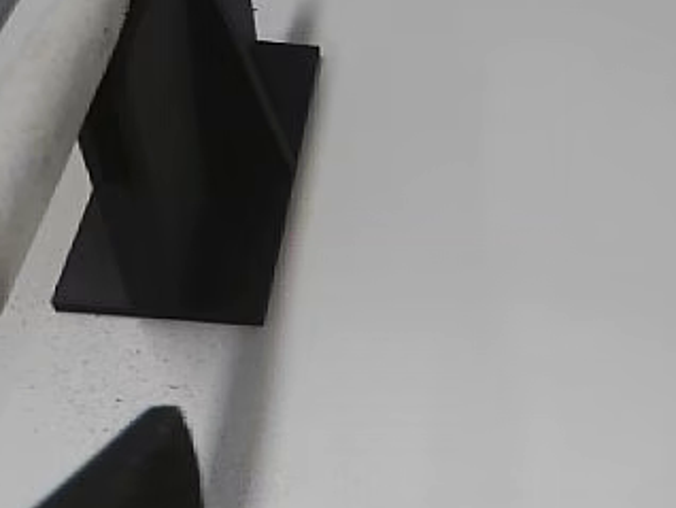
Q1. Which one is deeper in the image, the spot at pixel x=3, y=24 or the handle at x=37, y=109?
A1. The spot at pixel x=3, y=24.

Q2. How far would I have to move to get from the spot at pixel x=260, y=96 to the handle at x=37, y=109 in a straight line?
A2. About 6.3 inches.

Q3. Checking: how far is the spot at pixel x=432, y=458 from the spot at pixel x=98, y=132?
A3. About 6.1 inches.

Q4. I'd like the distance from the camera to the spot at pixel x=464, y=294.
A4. About 16.0 inches.

